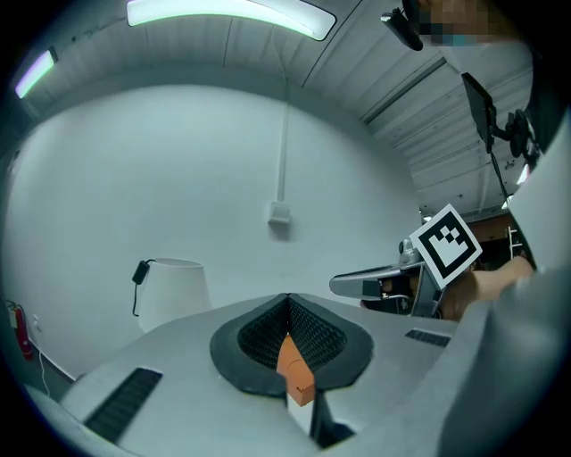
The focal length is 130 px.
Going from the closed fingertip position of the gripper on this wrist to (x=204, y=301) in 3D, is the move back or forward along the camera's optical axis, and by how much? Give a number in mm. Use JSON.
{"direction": "forward", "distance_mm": 189}

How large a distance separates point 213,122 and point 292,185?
53.5 cm

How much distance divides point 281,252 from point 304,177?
40.7cm

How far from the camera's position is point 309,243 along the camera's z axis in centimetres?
63.3

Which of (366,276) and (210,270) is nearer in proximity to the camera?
(366,276)

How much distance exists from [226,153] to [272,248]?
1.589 ft

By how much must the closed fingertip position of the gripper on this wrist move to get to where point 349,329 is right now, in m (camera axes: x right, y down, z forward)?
(0.025, -0.001, -0.054)

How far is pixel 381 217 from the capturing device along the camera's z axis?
0.901 metres

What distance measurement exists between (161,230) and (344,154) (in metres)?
1.138

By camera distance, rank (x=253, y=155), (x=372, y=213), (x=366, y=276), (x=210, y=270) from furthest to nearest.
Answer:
1. (x=372, y=213)
2. (x=253, y=155)
3. (x=210, y=270)
4. (x=366, y=276)

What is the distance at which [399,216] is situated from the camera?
1034mm

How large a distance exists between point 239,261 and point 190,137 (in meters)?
0.633

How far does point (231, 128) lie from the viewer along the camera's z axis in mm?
570

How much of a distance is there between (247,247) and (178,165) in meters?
0.472

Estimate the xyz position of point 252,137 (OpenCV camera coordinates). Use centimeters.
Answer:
(-17.2, -47.3, 60.7)

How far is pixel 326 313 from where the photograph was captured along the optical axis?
0.244 feet

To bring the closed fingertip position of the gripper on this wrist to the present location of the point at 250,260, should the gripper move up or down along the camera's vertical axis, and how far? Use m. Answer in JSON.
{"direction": "down", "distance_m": 0.076}

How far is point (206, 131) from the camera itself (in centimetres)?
52.0

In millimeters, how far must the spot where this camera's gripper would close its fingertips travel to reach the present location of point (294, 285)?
511

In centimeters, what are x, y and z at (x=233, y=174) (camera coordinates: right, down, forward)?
(-23.3, -23.7, 54.6)

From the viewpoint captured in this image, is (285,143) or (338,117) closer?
(285,143)

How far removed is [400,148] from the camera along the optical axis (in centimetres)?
134.0

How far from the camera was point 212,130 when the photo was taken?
1.746 ft

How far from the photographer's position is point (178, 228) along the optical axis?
435 mm

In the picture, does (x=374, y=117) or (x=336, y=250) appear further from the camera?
(x=374, y=117)

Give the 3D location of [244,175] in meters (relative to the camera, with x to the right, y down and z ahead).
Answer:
(-0.185, -0.238, 0.566)

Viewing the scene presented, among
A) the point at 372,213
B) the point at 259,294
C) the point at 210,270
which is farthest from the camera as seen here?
the point at 372,213
